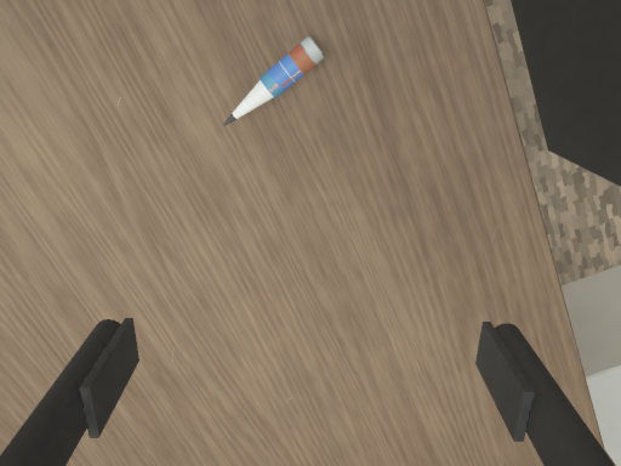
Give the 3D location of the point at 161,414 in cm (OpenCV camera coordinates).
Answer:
(-14.8, 18.0, 48.4)

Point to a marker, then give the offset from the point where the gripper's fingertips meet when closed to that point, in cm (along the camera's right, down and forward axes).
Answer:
[280,77], offset (-2.0, -13.9, 21.2)

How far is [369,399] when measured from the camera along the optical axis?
1.570 feet

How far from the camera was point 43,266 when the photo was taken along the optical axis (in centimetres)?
42.0

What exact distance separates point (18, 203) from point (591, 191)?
1.388 meters

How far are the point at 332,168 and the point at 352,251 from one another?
7.6cm

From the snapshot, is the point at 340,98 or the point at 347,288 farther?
the point at 347,288

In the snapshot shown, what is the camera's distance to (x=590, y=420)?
1.609ft

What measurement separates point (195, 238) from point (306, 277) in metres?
0.100

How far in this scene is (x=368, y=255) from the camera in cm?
41.8

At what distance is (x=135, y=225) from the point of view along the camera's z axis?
1.332ft

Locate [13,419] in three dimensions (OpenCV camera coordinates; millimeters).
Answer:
(-295, 185, 485)

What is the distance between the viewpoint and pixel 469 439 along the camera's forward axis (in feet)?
1.639

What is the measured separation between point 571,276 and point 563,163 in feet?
1.164

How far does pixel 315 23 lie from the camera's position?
348 mm

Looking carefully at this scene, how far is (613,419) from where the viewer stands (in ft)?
3.901

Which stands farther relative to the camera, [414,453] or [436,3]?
[414,453]

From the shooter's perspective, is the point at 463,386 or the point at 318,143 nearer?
the point at 318,143
